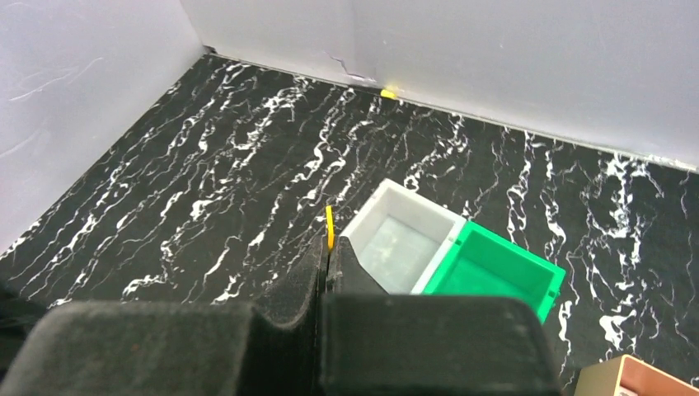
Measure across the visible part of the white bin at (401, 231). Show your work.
Actual span ≈ 11.9 cm
Edge pixels: (358, 211), (438, 263)
Apparent span = sqrt((438 - 358)^2 + (263 - 211)^2) = 95 px
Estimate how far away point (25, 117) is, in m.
0.579
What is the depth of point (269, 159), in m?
0.629
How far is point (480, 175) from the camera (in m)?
0.569
